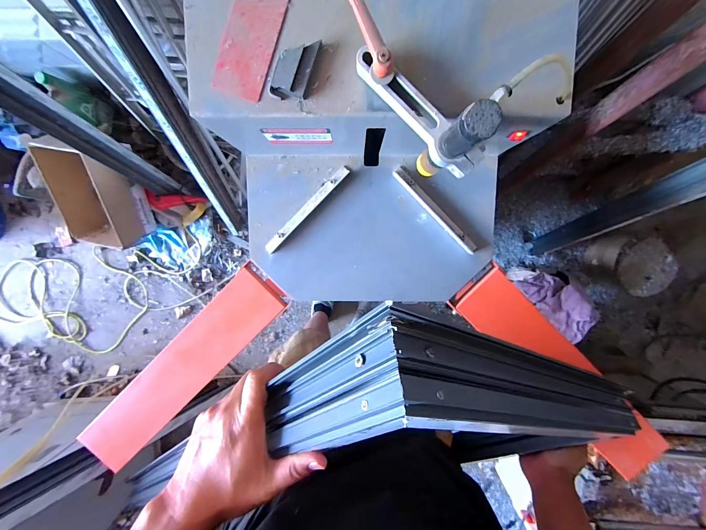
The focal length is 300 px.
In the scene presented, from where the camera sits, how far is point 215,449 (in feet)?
0.99

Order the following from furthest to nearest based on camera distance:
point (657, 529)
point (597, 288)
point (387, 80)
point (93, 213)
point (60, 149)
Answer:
point (597, 288) > point (93, 213) > point (60, 149) > point (657, 529) > point (387, 80)

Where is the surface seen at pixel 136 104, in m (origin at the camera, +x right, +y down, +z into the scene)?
(-0.737, -0.545, 1.020)

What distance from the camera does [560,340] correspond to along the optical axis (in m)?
0.62

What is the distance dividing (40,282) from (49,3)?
122.0 centimetres

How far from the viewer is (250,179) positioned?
0.60 meters

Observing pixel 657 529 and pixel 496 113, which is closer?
pixel 496 113

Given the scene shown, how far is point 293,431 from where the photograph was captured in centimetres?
29.7

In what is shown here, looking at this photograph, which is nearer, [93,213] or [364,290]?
[364,290]

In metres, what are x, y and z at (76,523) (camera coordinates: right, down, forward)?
(-0.946, 0.885, 1.024)

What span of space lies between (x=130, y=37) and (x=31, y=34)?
570 mm

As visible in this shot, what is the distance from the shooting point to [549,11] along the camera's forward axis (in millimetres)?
374

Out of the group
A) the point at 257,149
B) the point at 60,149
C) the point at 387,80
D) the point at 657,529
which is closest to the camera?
the point at 387,80

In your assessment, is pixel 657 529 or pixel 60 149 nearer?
pixel 657 529

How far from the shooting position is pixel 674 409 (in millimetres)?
911

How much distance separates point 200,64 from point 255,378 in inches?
15.67

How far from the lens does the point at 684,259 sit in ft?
4.61

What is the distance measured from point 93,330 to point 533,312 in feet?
5.89

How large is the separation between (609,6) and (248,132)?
2.282 feet

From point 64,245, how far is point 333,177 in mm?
1502

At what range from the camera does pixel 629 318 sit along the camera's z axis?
138.8 cm

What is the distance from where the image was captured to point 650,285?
4.057 ft

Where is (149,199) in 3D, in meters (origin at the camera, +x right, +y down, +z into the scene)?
(-0.875, -0.284, 1.287)
